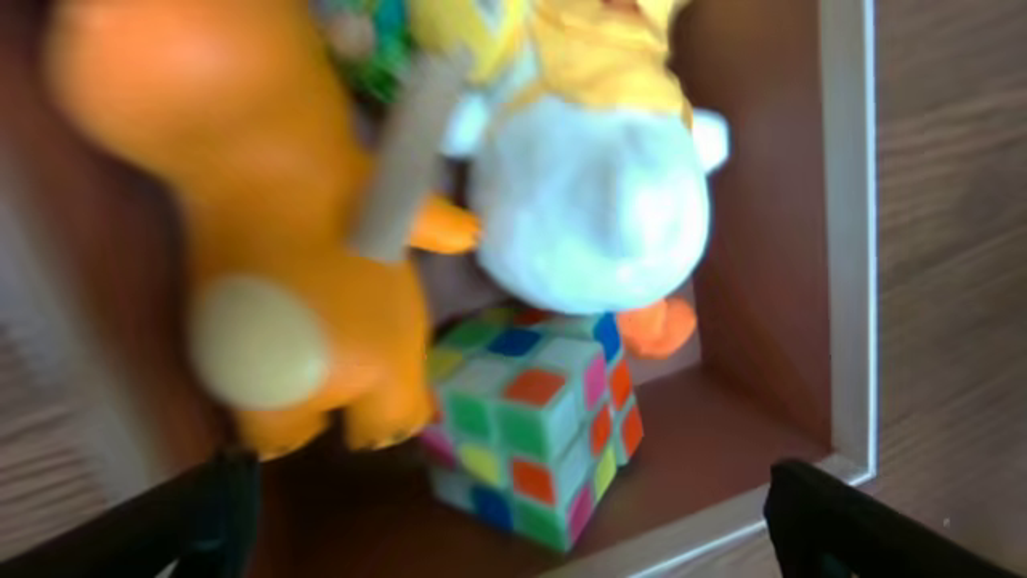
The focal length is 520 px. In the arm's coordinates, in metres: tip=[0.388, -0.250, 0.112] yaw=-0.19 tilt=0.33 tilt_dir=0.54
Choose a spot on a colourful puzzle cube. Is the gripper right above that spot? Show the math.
Colourful puzzle cube: at (530, 440)
Where the gripper would land: (439, 306)
Error right in the picture ≈ 0.017 m
Error up in the picture ≈ -0.021 m
Picture right, in the arm's axes = (cos(yaw), sin(yaw)) = (cos(-0.19), sin(-0.19)) = (0.982, -0.189)
Picture up, in the arm's axes = (-sin(yaw), cos(yaw)) = (0.189, 0.982)
Move = error right × picture right + error up × picture up = 0.017 × (0.982, -0.189) + (-0.021) × (0.189, 0.982) = (0.013, -0.024) m
Target = tip + move = (0.388, -0.250) + (0.013, -0.024) = (0.401, -0.274) m
Length of the move = √(0.013² + (-0.024)²) = 0.027 m
Lined up (within 0.02 m)? 0.027 ≥ 0.02, so no
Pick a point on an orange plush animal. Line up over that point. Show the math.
Orange plush animal: at (198, 87)
Where the gripper would land: (439, 306)
Error right in the picture ≈ -0.061 m
Error up in the picture ≈ 0.072 m
Picture right, in the arm's axes = (cos(yaw), sin(yaw)) = (cos(-0.19), sin(-0.19)) = (0.982, -0.189)
Picture up, in the arm's axes = (-sin(yaw), cos(yaw)) = (0.189, 0.982)
Move = error right × picture right + error up × picture up = -0.061 × (0.982, -0.189) + 0.072 × (0.189, 0.982) = (-0.046, 0.082) m
Target = tip + move = (0.388, -0.250) + (-0.046, 0.082) = (0.342, -0.168) m
Length of the move = √((-0.046)² + 0.082²) = 0.094 m
Lined up already (within 0.02 m)? 0.094 ≥ 0.02, so no
